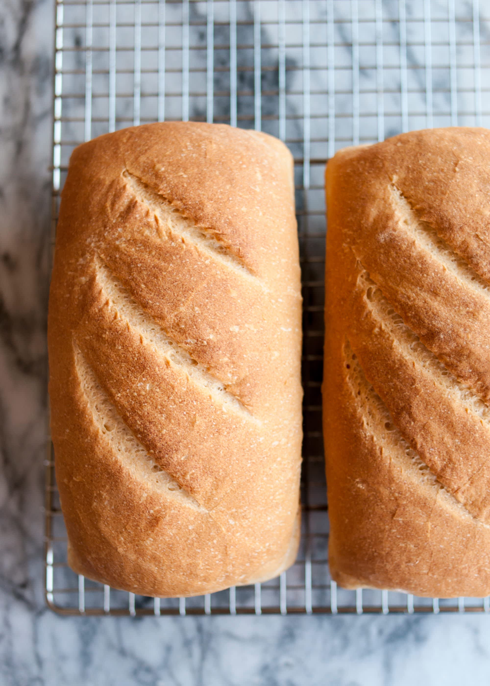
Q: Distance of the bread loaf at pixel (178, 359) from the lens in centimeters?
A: 30.0 centimeters.
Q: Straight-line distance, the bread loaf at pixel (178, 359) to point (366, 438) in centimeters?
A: 9.5 centimeters.
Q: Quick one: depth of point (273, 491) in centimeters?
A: 31.1 centimeters.
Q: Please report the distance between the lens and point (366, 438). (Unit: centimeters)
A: 30.7 centimeters.
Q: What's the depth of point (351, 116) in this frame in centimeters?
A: 37.7 centimeters.
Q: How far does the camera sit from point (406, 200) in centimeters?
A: 30.9 centimeters.
